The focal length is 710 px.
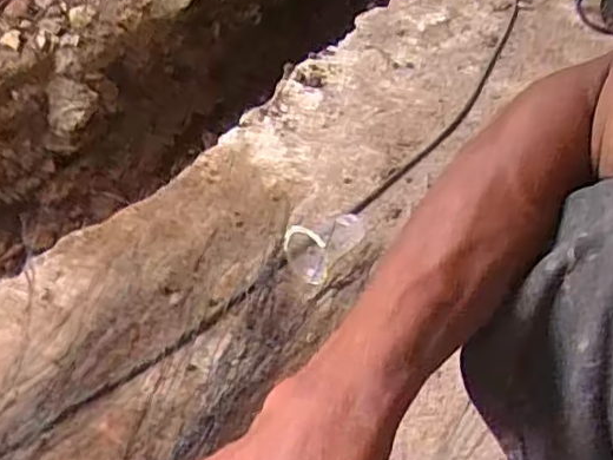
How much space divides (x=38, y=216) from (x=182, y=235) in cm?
42.1

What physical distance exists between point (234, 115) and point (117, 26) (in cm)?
37.0

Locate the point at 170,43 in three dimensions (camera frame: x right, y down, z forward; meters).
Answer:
(-0.264, -0.363, 1.393)

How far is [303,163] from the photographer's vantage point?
39.46 inches

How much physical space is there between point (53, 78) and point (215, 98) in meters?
0.39

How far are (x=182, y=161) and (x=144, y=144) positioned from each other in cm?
7.9

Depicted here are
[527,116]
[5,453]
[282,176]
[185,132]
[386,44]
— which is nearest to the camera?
[527,116]

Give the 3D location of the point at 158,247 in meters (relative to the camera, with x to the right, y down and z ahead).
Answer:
(-0.185, 0.022, 0.892)

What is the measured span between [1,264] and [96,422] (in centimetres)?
55.0

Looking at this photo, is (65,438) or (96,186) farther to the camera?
(96,186)

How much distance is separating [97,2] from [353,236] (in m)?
0.71

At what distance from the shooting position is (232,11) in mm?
1478

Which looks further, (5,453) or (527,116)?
(5,453)

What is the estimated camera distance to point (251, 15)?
4.950 ft

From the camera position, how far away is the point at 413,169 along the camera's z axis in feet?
3.23

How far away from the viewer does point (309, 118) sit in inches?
42.35

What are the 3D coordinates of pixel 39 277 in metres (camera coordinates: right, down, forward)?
(-0.317, 0.057, 0.848)

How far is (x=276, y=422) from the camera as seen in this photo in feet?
0.86

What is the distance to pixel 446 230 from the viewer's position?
0.30 meters

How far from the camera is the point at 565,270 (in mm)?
290

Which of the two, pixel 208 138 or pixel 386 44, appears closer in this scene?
pixel 386 44

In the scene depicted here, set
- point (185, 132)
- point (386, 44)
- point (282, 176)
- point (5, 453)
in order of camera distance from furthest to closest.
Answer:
point (185, 132) > point (386, 44) > point (282, 176) > point (5, 453)

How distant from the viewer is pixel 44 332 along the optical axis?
0.79 m
